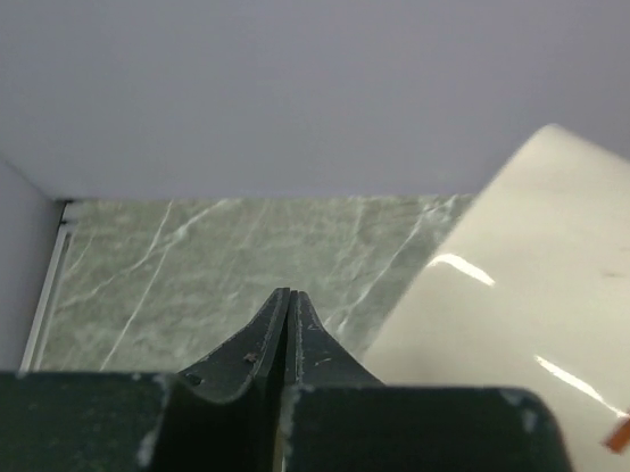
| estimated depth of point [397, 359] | 23.2 centimeters |
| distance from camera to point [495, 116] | 40.2 centimeters |
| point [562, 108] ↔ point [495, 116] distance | 5.5 centimeters |
